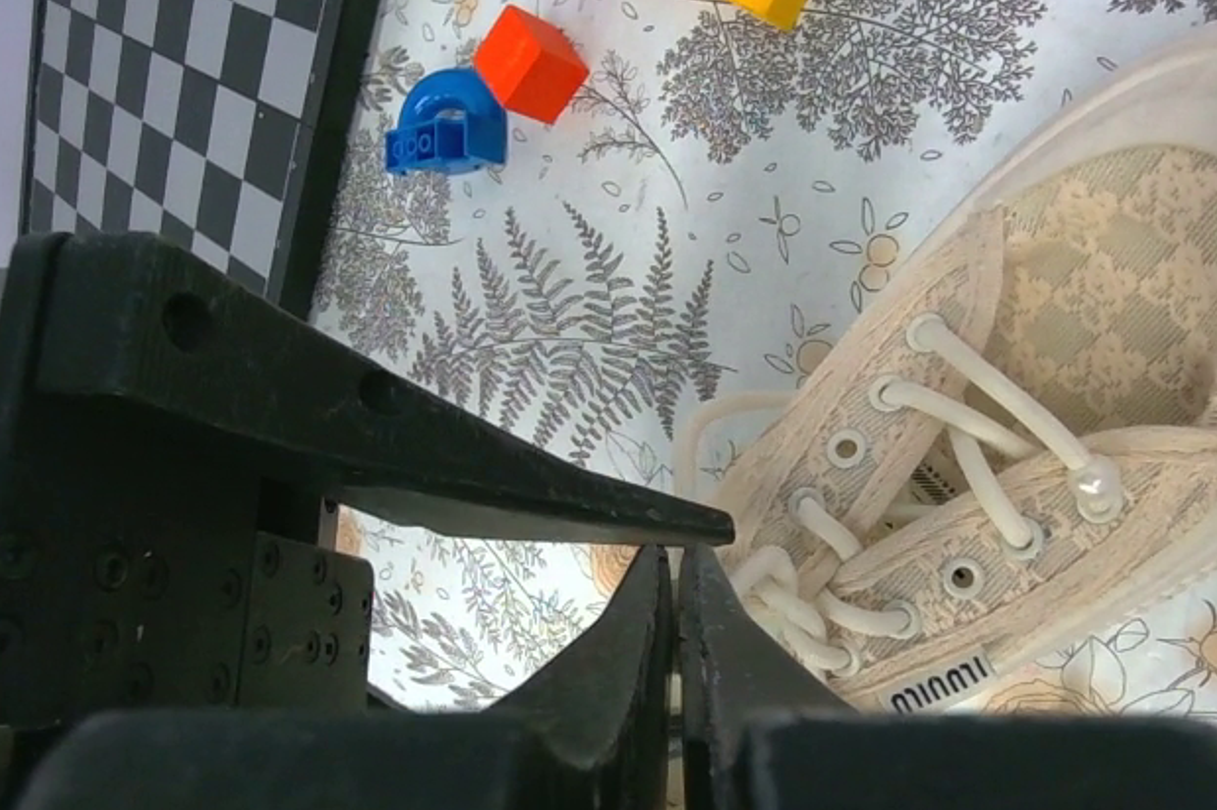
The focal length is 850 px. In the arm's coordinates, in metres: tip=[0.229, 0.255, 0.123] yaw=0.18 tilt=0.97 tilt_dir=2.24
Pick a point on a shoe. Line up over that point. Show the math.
Shoe: at (1135, 350)
Going straight down, the gripper lands at: (806, 530)
Gap right in the image ≈ 0.060 m
Gap up in the image ≈ 0.039 m
Image right, in the arm's axes = (cos(yaw), sin(yaw)) = (cos(0.18), sin(0.18)) = (0.984, 0.179)
Image up, in the arm's axes = (-sin(yaw), cos(yaw)) = (-0.179, 0.984)
Move = gap right × image right + gap up × image up = 0.060 × (0.984, 0.179) + 0.039 × (-0.179, 0.984) = (0.052, 0.049) m
New position = tip + move = (0.229, 0.255) + (0.052, 0.049) = (0.281, 0.304) m
Length of the move = √(0.052² + 0.049²) = 0.071 m
Lined up already (within 0.02 m)? 0.071 ≥ 0.02, so no
